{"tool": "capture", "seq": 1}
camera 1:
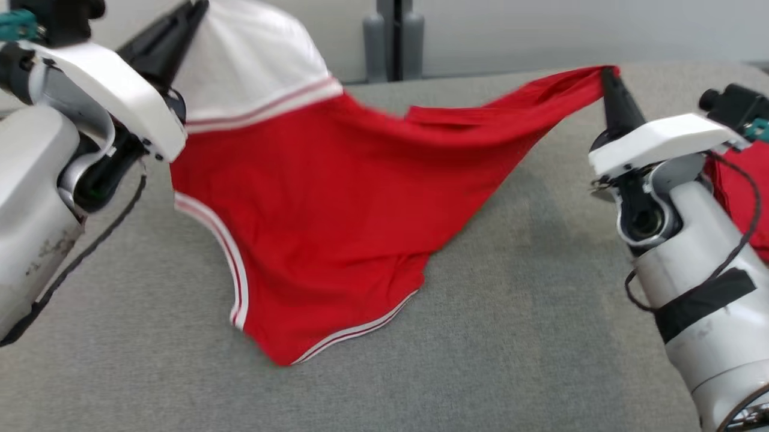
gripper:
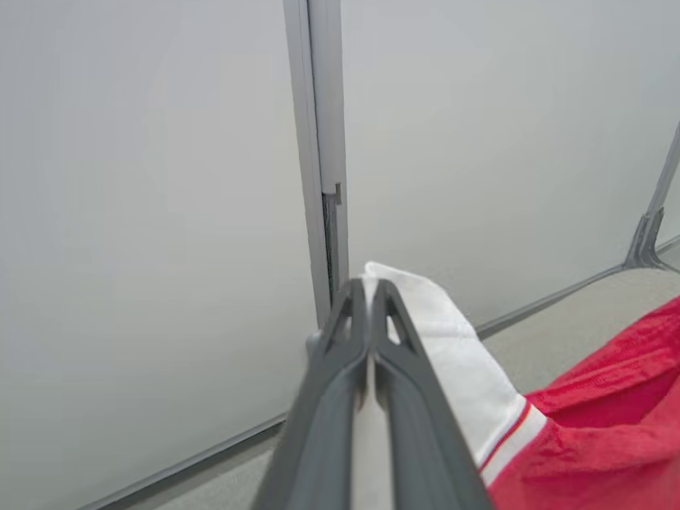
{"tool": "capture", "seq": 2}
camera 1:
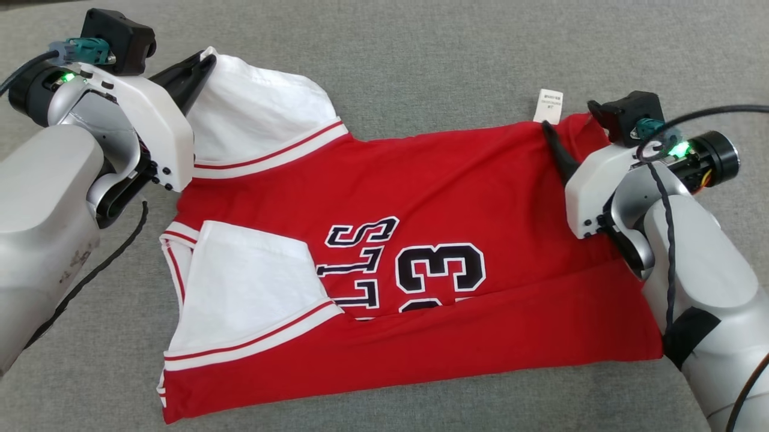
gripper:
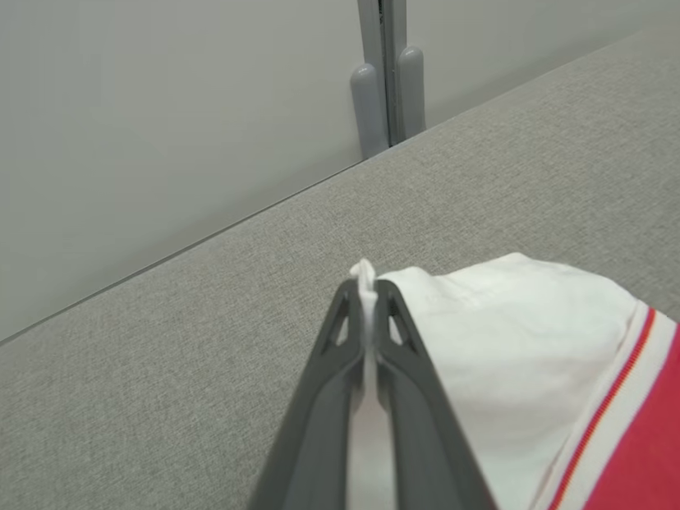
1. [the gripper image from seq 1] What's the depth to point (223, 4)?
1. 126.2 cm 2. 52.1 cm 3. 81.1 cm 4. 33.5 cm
4
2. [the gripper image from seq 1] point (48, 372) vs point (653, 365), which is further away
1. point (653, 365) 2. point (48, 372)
2
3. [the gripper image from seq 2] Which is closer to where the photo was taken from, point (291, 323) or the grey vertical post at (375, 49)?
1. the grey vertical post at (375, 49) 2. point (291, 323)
2
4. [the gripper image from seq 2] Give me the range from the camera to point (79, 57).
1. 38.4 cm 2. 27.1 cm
1
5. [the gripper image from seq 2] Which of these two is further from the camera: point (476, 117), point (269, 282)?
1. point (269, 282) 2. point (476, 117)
2
